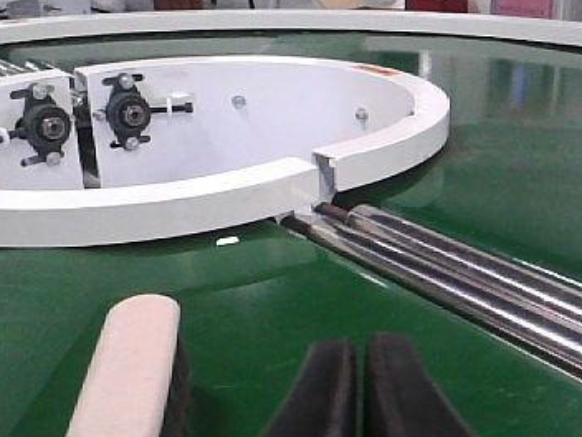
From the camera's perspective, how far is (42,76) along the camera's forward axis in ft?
3.49

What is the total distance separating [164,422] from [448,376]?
0.17 m

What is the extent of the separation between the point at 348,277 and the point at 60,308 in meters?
0.19

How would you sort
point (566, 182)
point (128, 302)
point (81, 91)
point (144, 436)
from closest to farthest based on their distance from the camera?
point (144, 436) < point (128, 302) < point (566, 182) < point (81, 91)

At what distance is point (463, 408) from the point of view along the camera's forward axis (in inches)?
16.66

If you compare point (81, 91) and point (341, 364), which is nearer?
point (341, 364)

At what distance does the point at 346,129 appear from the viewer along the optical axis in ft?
3.56

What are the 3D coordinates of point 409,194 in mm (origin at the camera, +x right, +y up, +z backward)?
(108, 22, -738)

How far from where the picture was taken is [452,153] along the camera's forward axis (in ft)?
2.80

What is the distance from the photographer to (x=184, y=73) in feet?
3.78

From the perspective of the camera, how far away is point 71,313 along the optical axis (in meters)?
0.55

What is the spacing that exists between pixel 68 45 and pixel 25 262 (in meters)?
1.03

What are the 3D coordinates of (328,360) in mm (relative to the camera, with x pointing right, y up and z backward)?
(6, -21, -124)

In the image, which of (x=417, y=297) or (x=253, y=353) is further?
(x=417, y=297)

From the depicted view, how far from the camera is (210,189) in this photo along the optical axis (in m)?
0.65

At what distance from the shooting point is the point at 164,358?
384 millimetres

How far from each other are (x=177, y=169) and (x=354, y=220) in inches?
21.60

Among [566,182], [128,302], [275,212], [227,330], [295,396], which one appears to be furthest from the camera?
[566,182]

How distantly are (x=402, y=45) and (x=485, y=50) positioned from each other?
0.16 m

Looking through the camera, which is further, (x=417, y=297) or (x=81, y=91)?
(x=81, y=91)

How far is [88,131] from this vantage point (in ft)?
3.66

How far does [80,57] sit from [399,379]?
143.4 centimetres

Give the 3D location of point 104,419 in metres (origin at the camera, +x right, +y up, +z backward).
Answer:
(-0.074, -0.080, -0.337)
